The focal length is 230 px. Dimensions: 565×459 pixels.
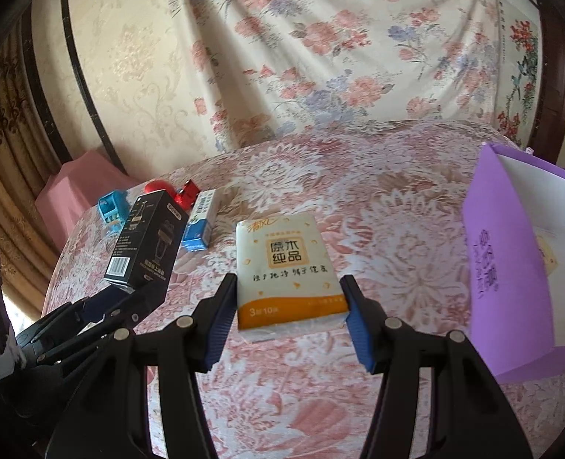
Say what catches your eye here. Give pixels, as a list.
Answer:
- purple open box [508, 265]

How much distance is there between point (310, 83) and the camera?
22.44 inches

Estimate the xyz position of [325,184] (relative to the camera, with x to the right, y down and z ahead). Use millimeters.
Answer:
(67, -70, 348)

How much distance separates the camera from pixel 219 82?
0.55m

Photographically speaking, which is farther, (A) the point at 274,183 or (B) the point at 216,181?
(B) the point at 216,181

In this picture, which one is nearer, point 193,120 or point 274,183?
point 274,183

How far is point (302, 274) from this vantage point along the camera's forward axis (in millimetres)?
108

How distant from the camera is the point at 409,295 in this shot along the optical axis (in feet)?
0.66

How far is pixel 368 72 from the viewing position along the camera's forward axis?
53.9 cm

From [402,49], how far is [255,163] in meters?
0.61

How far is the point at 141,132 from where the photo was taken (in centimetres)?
69.4

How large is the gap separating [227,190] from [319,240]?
0.31 metres

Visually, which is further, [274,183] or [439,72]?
[439,72]

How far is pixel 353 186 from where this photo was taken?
0.33 meters

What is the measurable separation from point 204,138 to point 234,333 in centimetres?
73.6

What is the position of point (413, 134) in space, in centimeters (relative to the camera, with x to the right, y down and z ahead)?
(29.4, -21.2, 41.6)

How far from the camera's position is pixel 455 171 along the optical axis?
0.31 metres

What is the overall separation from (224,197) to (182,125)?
0.53 metres
